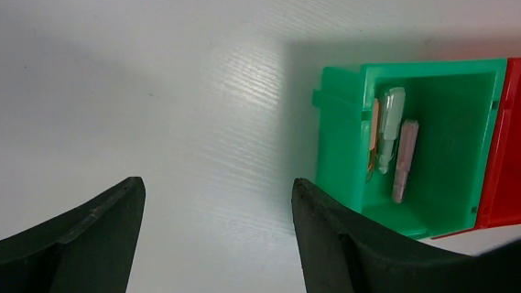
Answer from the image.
Prompt: Give the along-axis distance from the fingertip plane to the green bin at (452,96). (Unit: centimeters)
Response: Something like 13.2cm.

Prompt: Which side of the fingers is the green bin on, and how far over in centimeters?
Response: 18.8cm to the right, approximately.

